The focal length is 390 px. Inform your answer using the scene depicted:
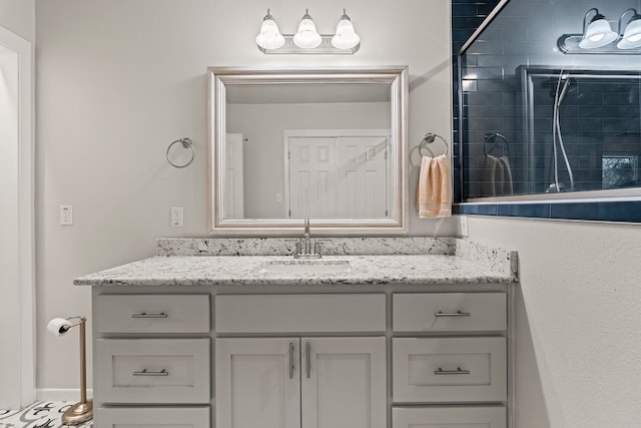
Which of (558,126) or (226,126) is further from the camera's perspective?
(226,126)

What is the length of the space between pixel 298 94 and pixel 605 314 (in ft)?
5.40

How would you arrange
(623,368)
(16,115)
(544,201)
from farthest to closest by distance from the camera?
(16,115) → (544,201) → (623,368)

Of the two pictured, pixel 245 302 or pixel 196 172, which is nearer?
pixel 245 302

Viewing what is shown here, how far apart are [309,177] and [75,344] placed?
62.4 inches

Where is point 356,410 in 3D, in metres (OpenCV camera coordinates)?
(0.13, 0.74, 1.46)

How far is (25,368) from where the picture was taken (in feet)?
6.79

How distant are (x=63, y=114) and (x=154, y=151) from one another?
54cm

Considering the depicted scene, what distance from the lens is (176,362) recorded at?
146cm

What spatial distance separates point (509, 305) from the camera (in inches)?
58.7

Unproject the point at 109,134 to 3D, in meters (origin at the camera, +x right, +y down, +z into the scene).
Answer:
(-1.15, -0.43, 2.12)

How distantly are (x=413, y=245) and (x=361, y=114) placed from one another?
0.75 meters

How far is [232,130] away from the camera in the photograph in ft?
6.86

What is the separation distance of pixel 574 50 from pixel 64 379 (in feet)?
9.41

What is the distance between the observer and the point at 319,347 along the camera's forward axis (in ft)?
4.78

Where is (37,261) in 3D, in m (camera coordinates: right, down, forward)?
(-1.55, 0.26, 2.13)

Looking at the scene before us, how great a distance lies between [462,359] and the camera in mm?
1467

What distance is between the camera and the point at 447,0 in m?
2.11

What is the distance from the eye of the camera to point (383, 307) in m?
1.47

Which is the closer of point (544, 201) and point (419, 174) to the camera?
point (544, 201)

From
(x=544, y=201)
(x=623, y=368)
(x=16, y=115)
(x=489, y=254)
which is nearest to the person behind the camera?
(x=623, y=368)

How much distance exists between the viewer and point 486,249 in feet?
5.48

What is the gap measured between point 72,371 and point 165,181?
1.17m
